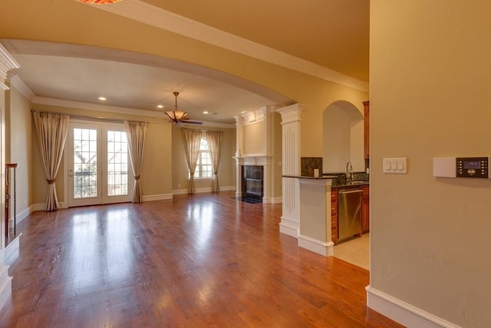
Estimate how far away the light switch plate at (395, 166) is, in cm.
183.9
